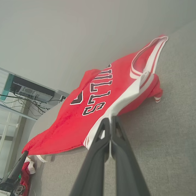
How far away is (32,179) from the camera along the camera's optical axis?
45.0 centimetres

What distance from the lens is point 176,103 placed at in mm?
190

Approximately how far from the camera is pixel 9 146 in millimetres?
1835

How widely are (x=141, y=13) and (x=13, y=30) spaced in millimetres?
491

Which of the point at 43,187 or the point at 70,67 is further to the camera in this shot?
the point at 70,67

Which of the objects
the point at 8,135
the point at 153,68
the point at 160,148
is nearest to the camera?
the point at 160,148

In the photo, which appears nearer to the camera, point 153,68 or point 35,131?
point 153,68

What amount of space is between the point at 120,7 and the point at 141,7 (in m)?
0.072

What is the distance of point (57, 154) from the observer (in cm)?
37.9

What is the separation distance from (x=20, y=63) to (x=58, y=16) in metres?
0.339

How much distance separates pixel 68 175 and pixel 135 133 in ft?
0.636

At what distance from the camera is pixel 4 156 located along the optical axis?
1794 millimetres

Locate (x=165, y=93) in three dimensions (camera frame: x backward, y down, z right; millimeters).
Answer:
(-208, -7, 109)

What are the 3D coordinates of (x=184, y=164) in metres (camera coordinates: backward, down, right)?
(-0.155, 0.082, 0.106)

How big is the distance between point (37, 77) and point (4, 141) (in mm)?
1493

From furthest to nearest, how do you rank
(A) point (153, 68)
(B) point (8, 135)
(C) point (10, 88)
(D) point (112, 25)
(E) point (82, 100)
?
(B) point (8, 135)
(C) point (10, 88)
(D) point (112, 25)
(E) point (82, 100)
(A) point (153, 68)

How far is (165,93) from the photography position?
20.8 cm

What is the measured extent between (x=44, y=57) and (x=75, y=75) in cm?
18.3

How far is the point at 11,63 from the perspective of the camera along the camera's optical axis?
0.700m

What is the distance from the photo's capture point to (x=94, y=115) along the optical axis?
0.306 meters

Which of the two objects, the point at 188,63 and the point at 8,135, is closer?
the point at 188,63

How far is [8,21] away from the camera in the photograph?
0.511 metres

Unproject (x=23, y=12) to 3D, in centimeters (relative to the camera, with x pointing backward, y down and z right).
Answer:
(-47.9, -30.0, -26.1)
